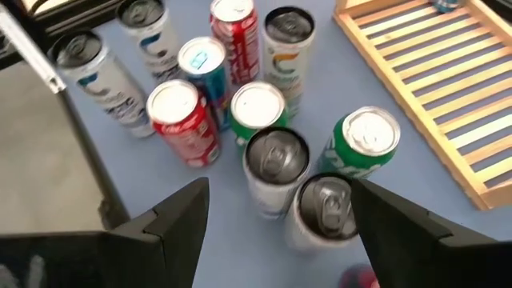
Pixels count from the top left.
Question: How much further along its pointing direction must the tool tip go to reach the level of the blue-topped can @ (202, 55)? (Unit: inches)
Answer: 8.2 inches

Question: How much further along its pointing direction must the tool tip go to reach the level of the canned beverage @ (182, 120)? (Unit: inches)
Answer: 6.4 inches

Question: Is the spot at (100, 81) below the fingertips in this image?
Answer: no

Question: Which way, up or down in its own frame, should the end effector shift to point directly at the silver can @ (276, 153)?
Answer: down

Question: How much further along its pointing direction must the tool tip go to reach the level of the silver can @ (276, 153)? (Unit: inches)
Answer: 3.9 inches

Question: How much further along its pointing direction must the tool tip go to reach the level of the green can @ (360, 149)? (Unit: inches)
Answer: 5.2 inches

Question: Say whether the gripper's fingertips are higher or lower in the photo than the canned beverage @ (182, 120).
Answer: lower

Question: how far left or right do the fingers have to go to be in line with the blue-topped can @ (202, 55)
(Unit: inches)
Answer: 3.0 inches to the left

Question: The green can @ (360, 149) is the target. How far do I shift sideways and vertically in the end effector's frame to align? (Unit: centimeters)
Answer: 8.3 centimeters to the right, 3.3 centimeters down

